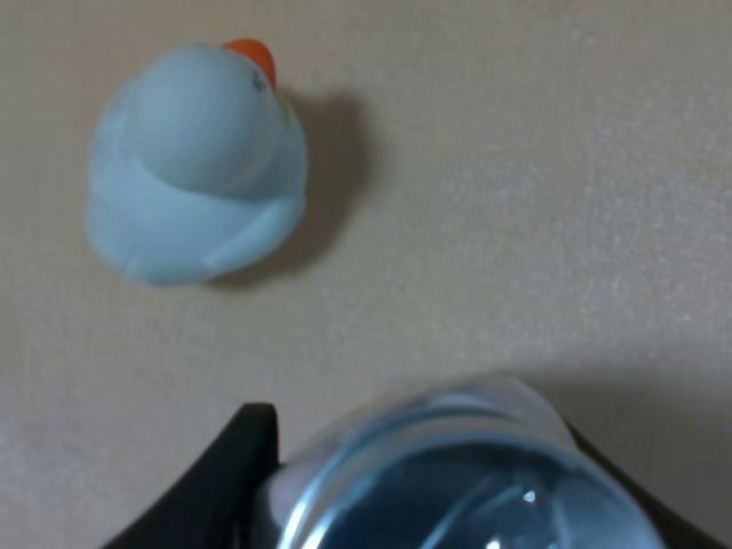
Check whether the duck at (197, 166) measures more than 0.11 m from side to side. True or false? false
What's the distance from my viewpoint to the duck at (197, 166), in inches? 5.5 in
